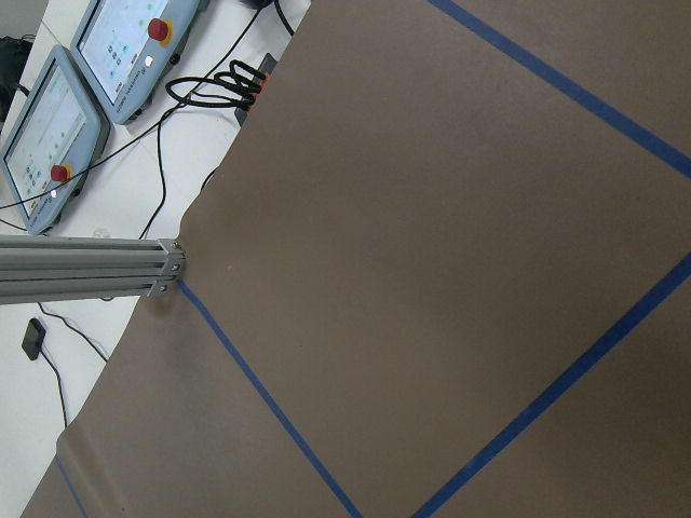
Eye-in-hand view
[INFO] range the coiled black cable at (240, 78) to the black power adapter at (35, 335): 71.2 cm
